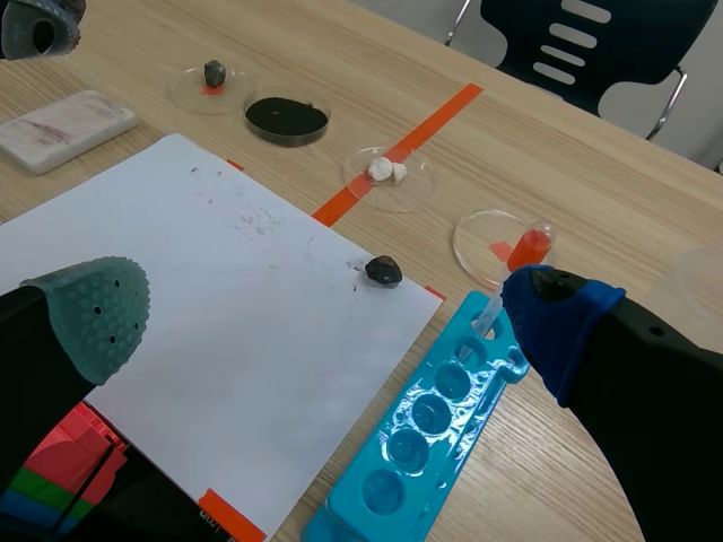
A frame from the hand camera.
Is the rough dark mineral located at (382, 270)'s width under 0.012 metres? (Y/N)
N
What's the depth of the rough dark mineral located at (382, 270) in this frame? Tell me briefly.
0.343 metres from the camera.
